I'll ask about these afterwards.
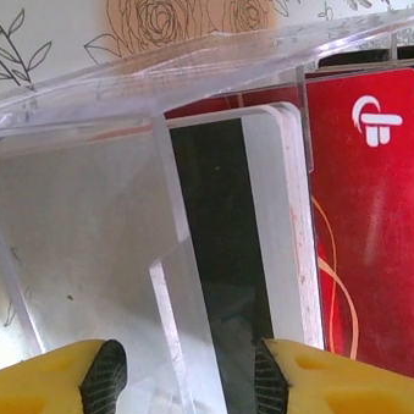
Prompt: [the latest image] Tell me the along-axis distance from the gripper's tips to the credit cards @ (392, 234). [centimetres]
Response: Approximately 1.8 cm

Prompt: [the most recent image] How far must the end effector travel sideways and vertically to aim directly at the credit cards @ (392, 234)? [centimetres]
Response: Right 4.5 cm; up 1.8 cm

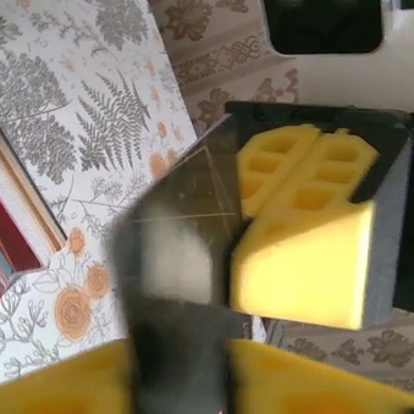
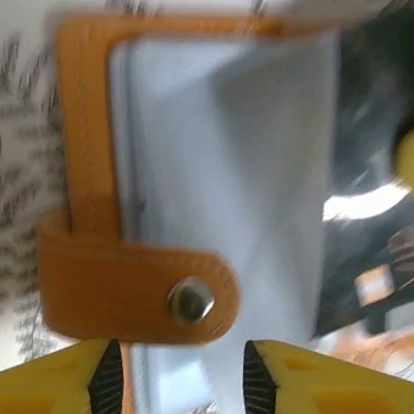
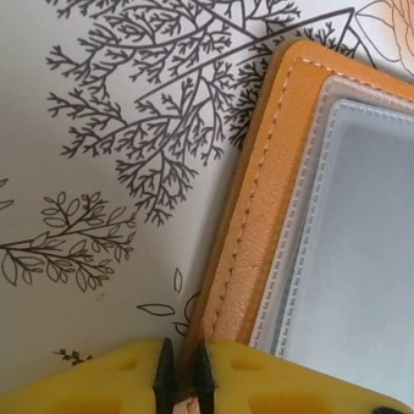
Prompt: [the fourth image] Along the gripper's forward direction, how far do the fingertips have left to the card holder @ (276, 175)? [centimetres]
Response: Approximately 1.3 cm

